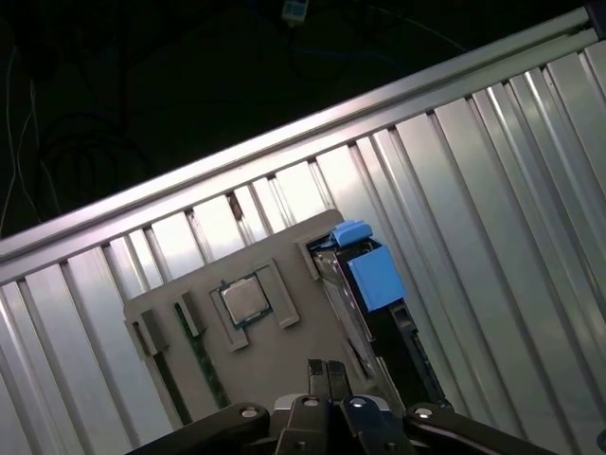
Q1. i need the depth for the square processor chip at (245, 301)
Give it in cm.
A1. 31.5 centimetres

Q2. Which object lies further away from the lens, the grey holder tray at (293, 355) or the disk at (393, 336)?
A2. the grey holder tray

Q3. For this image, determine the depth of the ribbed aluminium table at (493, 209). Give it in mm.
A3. 343 millimetres

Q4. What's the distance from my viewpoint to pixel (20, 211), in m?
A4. 1.100 metres

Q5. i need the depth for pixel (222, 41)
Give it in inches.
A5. 44.5 inches

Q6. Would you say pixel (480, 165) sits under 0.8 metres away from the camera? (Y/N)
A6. Y

